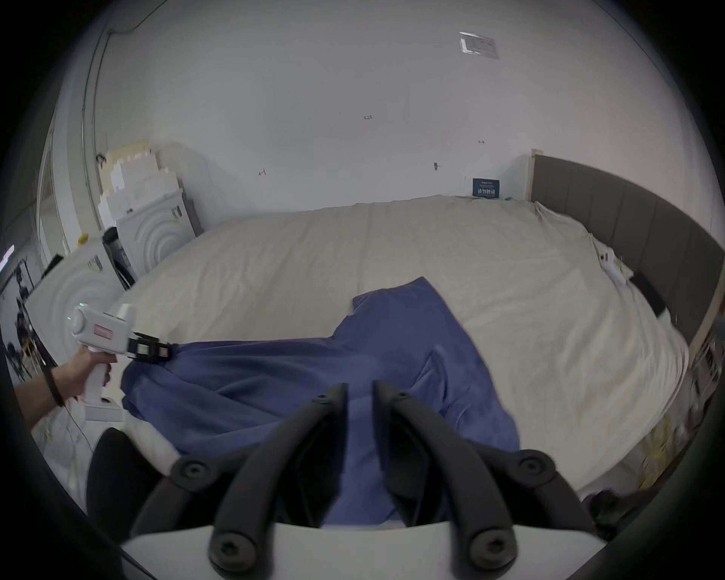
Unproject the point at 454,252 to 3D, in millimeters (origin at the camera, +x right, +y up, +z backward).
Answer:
(235, 97, -515)

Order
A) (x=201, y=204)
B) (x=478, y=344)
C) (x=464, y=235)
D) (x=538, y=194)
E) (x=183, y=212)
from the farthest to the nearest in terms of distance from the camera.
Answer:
(x=201, y=204)
(x=183, y=212)
(x=538, y=194)
(x=464, y=235)
(x=478, y=344)

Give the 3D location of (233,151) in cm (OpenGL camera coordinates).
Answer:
(-78.9, 84.8, -97.1)

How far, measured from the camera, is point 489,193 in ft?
3.419

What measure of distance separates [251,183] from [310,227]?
2.315ft

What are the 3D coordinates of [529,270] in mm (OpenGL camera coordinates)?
(406, 50, -419)

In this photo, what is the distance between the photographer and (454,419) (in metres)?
0.201

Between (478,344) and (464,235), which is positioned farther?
(464,235)

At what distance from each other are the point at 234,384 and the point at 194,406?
7.6 cm

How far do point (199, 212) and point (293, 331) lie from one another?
4.951 feet

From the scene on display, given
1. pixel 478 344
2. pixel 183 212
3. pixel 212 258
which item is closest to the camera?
pixel 478 344

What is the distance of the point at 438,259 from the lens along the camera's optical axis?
1.623 feet

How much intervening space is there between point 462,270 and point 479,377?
270 mm

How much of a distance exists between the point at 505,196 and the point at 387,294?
1187 millimetres

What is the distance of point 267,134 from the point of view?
3.042 feet

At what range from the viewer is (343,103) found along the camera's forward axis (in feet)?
2.739

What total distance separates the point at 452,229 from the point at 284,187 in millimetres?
981

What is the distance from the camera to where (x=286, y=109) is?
0.845 m

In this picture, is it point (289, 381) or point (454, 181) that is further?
point (454, 181)

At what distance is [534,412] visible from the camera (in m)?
0.188

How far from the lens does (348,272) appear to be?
1.589 ft

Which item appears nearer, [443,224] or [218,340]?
[218,340]

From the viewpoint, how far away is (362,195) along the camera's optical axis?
3.692 ft
